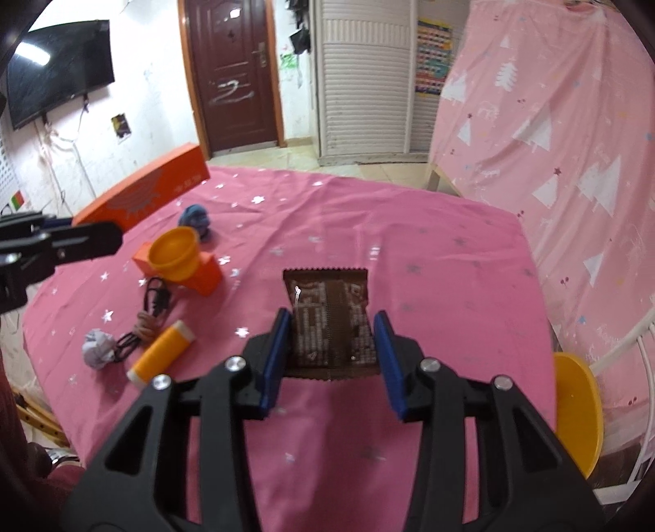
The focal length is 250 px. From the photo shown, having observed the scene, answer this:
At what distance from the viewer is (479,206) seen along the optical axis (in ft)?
0.837

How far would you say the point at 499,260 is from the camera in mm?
197

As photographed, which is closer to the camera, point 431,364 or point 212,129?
point 431,364

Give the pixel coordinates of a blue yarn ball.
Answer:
[195, 218]

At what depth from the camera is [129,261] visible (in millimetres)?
206

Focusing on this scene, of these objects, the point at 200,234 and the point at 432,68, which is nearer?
the point at 200,234

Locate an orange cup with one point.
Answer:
[174, 253]

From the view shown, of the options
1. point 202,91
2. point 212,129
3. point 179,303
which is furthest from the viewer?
point 212,129

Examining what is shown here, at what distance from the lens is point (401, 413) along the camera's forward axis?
65 mm

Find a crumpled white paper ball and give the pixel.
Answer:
(97, 350)

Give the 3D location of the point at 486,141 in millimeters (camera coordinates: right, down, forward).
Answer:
(762, -579, 983)

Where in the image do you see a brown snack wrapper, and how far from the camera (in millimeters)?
[328,298], 121 millimeters

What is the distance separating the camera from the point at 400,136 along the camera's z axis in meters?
1.908

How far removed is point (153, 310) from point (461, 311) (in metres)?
0.232

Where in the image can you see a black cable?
(158, 300)

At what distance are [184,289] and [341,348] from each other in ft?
0.481

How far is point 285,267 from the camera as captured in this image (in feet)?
0.651

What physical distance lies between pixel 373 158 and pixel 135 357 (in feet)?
7.081

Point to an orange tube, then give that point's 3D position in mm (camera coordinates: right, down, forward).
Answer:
(162, 354), at (-109, 62, 126)

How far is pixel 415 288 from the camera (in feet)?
0.594

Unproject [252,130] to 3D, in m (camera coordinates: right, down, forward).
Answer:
(-0.822, -1.308, 2.262)

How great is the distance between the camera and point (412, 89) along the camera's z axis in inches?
62.76

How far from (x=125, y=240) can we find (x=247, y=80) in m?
2.424
